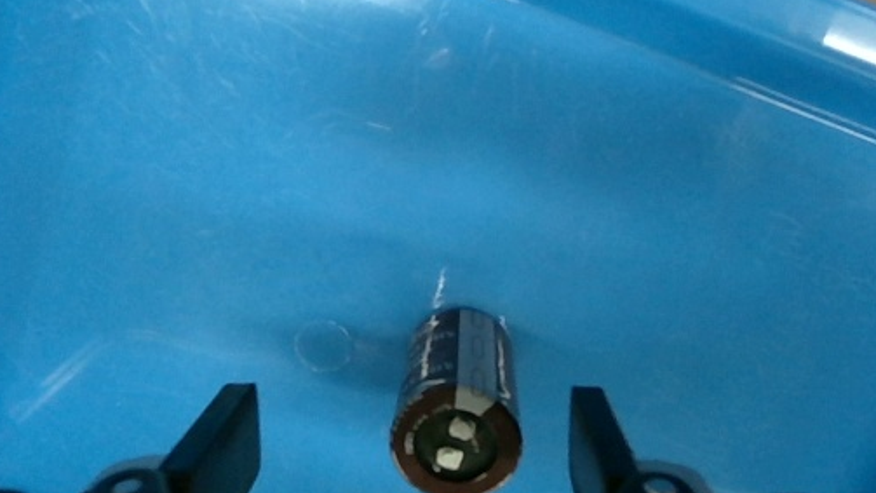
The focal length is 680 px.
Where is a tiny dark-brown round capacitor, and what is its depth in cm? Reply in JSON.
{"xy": [458, 401], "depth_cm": 15.0}
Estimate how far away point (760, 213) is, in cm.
18.0
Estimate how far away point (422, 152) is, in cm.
17.9
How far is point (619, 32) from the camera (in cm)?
16.8
